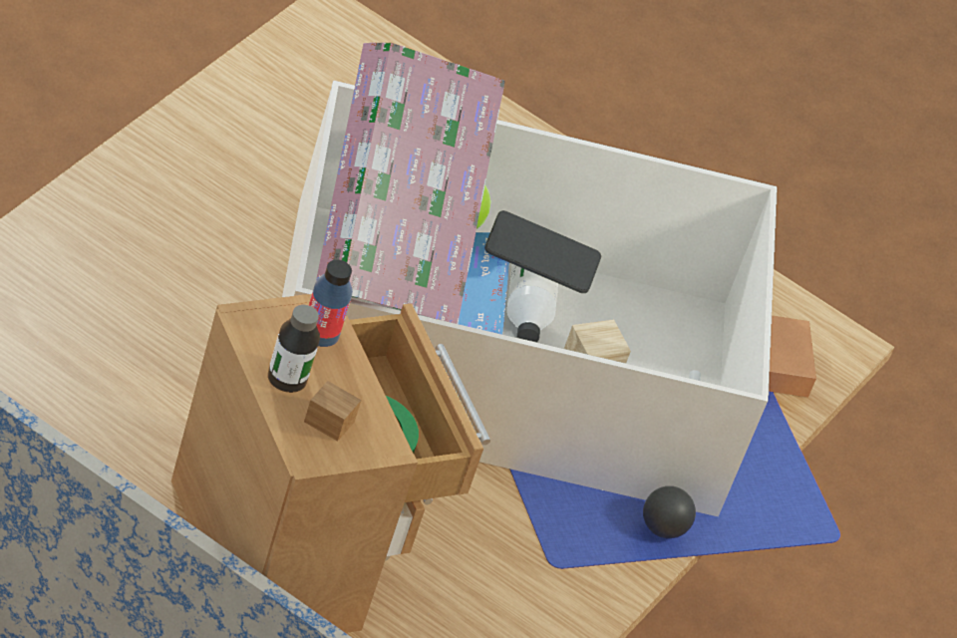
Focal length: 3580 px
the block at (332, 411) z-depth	4.07 meters
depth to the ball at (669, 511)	4.49 meters
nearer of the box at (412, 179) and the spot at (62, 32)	The box at (412, 179)
